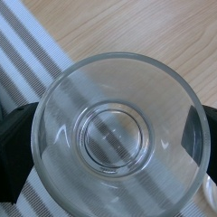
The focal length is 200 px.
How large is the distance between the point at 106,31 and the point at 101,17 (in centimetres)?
1.6

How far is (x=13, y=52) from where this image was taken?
7.89 inches

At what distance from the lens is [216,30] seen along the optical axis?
0.196 metres

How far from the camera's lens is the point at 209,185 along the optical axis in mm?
173

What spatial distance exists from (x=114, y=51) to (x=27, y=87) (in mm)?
93

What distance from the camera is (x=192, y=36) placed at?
0.644ft

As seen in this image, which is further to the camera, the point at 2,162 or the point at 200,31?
the point at 200,31

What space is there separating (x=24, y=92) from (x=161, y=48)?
144 mm

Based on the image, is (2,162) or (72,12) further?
(72,12)

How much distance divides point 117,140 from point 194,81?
92 millimetres

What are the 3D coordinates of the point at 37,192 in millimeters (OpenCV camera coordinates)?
(-66, 78, 177)

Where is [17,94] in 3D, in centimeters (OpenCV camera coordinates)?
(-9.2, -1.4, 19.3)

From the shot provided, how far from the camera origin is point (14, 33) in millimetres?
204

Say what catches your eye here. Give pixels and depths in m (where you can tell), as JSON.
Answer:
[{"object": "striped placemat", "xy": [9, 50], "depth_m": 0.201}, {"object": "clear empty glass", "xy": [118, 135]}]

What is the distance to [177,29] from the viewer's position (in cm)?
19.8

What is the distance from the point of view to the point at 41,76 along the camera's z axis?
0.195 metres

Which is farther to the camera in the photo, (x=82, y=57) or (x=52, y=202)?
(x=82, y=57)

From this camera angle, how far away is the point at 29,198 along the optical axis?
17.7 centimetres
